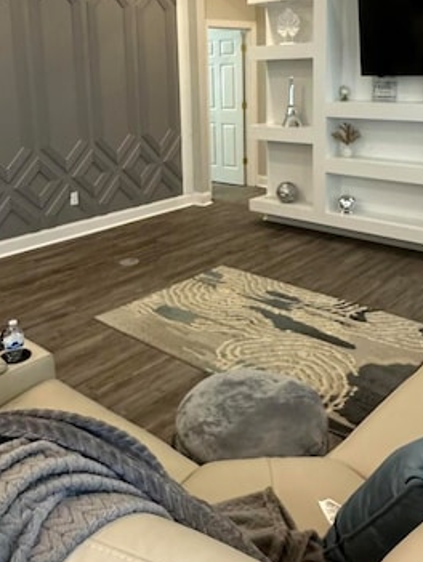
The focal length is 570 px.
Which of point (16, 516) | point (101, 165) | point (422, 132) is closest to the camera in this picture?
point (16, 516)

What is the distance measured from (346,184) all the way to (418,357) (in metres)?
2.25

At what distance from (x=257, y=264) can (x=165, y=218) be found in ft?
5.12

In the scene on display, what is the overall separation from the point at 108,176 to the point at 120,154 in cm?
24

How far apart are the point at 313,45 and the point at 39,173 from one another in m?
2.49

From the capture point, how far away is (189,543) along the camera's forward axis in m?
0.76

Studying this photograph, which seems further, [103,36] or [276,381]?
[103,36]

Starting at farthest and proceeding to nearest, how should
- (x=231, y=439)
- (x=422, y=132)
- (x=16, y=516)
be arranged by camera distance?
(x=422, y=132) → (x=231, y=439) → (x=16, y=516)

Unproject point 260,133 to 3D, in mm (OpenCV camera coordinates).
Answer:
(444, -1373, 4947)

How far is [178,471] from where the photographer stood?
1.58 meters

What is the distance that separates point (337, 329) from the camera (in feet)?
10.4

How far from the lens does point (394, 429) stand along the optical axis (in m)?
1.67

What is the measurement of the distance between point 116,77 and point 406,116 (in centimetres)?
256

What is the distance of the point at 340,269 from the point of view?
4.07 meters

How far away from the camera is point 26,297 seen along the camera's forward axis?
12.3 feet

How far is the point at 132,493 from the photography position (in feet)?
2.89

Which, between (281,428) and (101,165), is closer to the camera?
(281,428)

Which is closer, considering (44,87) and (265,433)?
(265,433)

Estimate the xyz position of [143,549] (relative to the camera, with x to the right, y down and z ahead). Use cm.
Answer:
(-8, 30, 74)

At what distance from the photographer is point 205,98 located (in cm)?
568

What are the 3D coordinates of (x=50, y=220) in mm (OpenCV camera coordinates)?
(-1354, -566, 4796)

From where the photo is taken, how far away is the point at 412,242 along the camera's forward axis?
4301 mm

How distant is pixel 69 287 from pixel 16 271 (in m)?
0.59
